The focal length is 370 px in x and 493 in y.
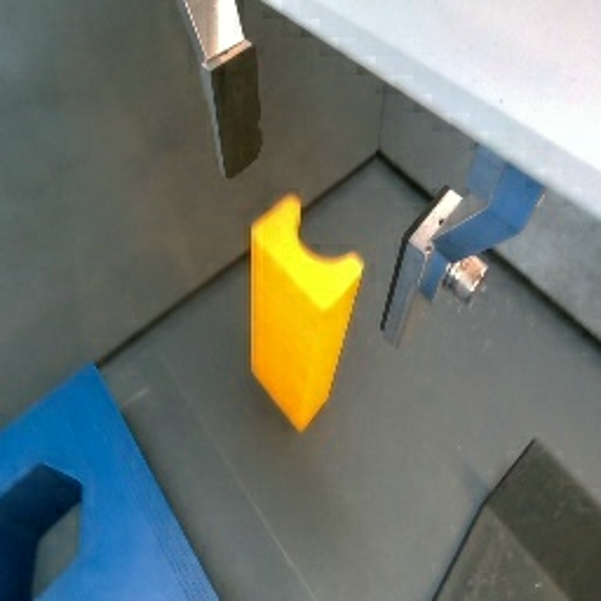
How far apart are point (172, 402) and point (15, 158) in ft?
0.453

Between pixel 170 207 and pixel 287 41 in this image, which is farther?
pixel 287 41

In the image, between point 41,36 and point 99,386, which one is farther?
point 41,36

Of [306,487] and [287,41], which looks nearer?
[306,487]

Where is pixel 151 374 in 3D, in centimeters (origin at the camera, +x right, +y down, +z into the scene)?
(-9.4, 3.7, 24.2)

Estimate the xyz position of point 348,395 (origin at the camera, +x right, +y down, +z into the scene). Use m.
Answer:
(0.037, 0.048, 0.248)

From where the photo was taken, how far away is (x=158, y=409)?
0.232 metres

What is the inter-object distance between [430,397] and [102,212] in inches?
9.27

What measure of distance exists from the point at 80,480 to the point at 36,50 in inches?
7.09

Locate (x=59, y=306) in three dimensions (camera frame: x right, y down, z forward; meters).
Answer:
(-0.141, 0.003, 0.220)

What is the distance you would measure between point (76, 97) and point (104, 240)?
6.5 centimetres

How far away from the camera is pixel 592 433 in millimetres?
250

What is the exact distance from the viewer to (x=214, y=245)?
272mm

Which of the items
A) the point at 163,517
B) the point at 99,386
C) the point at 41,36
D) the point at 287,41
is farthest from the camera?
the point at 287,41

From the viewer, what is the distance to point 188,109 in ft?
0.837

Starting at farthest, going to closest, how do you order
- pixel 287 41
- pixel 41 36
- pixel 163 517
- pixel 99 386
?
1. pixel 287 41
2. pixel 41 36
3. pixel 99 386
4. pixel 163 517

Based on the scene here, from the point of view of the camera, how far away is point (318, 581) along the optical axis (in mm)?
196

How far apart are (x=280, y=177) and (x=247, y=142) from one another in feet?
0.508

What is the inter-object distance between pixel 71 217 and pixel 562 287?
0.354 meters

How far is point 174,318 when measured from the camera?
0.866ft

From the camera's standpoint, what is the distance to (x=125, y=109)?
0.233 meters

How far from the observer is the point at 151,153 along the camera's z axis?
243 millimetres

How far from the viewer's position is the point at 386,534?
21.0cm
